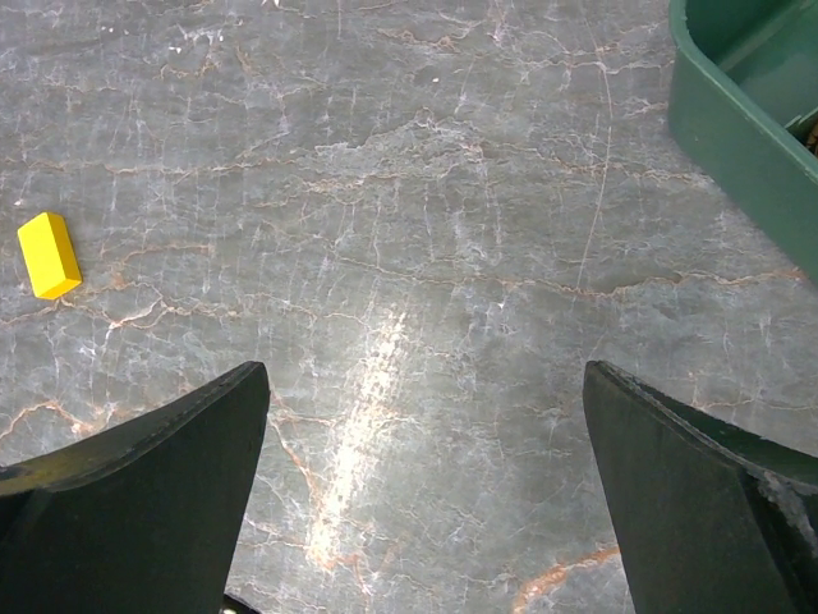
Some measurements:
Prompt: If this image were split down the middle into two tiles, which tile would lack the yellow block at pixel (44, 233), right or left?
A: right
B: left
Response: A

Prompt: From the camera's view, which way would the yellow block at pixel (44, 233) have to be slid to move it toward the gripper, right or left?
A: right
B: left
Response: A

